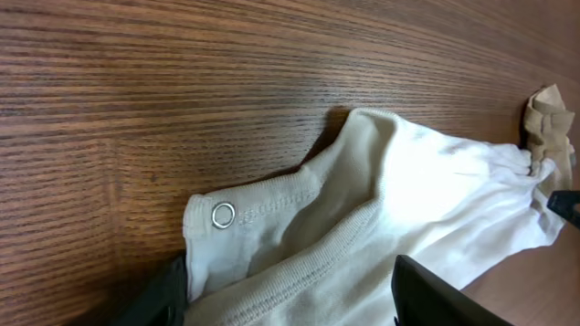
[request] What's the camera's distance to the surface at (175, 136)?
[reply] Looks like 94 mm.
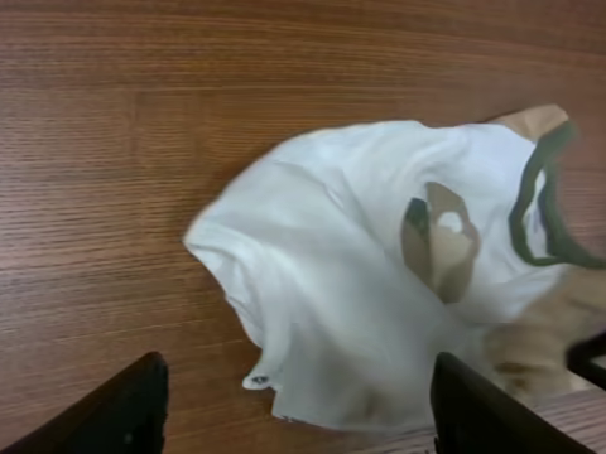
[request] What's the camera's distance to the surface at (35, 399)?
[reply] Looks like 211 mm.
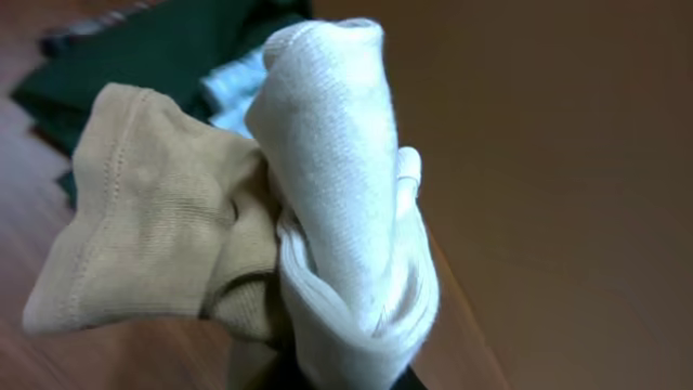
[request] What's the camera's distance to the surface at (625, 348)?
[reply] Looks like 457 mm.
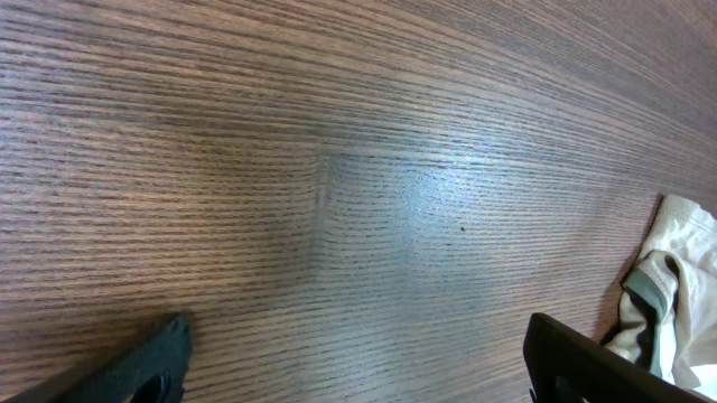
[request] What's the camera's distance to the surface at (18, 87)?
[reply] Looks like 74 mm.
